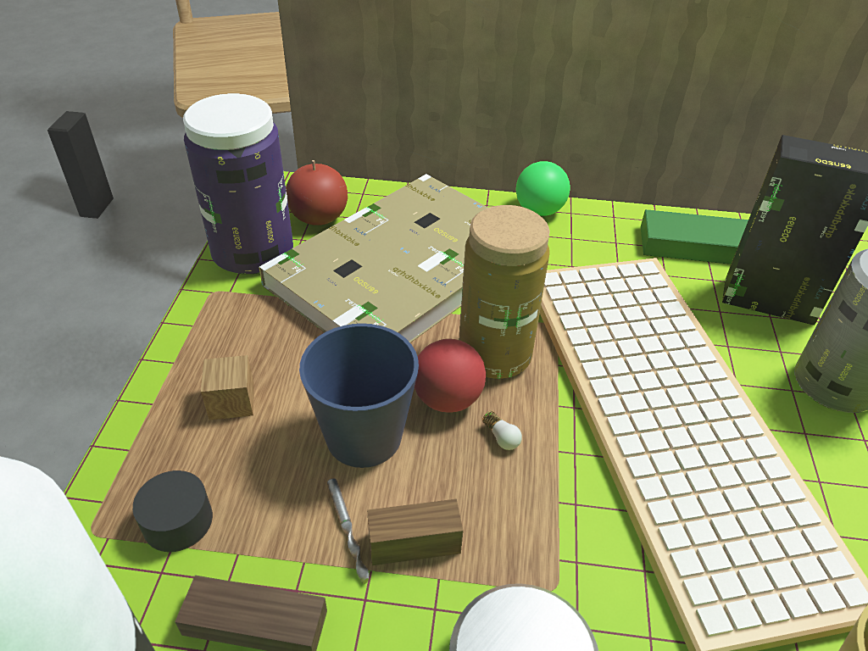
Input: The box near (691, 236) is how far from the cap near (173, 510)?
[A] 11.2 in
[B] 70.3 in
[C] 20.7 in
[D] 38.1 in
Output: [C]
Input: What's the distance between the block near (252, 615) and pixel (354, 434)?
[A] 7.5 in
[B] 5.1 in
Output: [B]
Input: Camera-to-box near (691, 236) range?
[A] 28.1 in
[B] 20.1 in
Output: [A]
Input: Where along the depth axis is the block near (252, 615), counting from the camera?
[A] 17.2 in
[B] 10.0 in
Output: [A]
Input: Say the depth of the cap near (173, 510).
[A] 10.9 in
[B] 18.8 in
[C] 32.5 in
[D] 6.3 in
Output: [B]
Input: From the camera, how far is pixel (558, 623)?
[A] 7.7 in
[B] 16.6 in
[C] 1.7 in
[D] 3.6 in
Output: [B]
